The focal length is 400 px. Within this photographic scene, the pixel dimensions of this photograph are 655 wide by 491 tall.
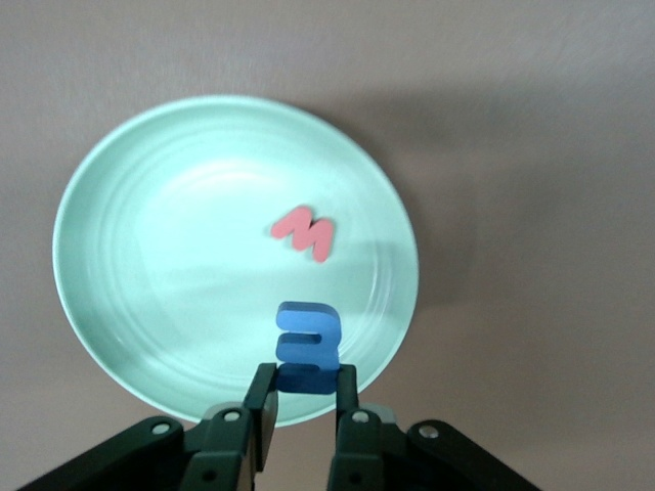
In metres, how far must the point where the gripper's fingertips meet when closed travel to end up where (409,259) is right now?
0.09

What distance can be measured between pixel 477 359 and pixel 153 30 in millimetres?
275

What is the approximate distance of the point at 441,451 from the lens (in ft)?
0.34

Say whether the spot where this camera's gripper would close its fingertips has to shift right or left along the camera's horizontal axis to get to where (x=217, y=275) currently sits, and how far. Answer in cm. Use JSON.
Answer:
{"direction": "left", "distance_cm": 5.8}

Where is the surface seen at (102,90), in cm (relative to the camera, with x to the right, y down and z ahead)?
(-12.0, -8.4, 20.8)

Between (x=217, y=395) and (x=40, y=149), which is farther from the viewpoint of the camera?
(x=217, y=395)

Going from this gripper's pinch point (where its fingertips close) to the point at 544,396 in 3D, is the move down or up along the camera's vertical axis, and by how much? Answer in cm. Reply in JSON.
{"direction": "down", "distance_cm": 4.3}

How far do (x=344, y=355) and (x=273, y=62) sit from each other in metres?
0.17

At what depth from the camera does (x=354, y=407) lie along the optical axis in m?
0.13

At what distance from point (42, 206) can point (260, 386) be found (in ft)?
0.59

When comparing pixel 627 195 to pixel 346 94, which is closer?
pixel 346 94

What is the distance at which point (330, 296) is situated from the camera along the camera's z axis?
0.24m

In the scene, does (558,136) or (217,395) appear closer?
(558,136)

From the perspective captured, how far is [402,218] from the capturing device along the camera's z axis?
206 mm

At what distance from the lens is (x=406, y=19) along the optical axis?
0.20m

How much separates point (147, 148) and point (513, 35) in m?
0.20

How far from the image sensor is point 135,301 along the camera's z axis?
0.24 m

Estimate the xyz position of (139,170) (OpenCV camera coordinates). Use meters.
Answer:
(-0.102, -0.043, 0.211)

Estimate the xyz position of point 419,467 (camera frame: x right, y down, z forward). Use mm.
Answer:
(24, 58, 105)

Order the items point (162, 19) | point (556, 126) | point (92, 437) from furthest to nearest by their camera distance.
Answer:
point (92, 437)
point (556, 126)
point (162, 19)

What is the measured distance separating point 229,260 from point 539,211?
187mm

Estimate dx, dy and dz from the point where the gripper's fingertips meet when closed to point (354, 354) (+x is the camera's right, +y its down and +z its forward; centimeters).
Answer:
(2.5, 0.3, 8.4)

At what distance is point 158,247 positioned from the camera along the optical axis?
0.761 ft

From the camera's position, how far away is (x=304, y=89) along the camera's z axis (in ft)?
0.69

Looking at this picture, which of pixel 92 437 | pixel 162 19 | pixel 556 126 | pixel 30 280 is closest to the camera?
pixel 162 19

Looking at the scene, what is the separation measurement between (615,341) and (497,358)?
0.08 metres

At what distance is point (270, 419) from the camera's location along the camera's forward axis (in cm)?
14.8
